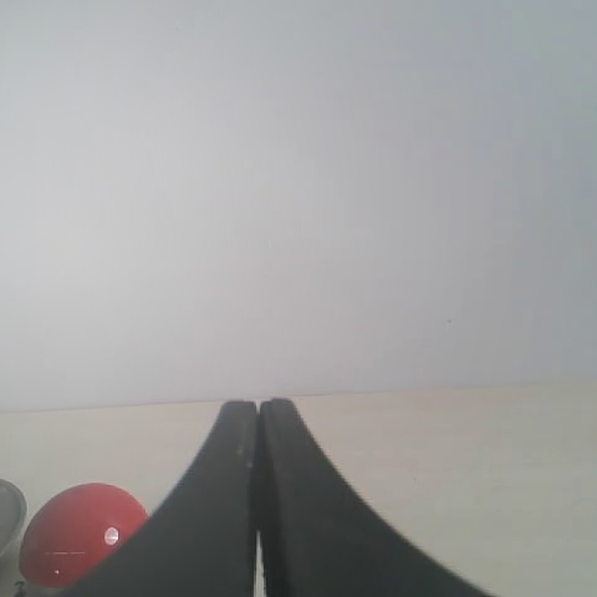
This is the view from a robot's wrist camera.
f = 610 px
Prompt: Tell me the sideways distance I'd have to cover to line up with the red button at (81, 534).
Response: left 113 mm

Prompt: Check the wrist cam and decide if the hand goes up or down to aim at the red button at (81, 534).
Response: down

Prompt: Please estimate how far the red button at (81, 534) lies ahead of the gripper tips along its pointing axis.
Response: 227 mm

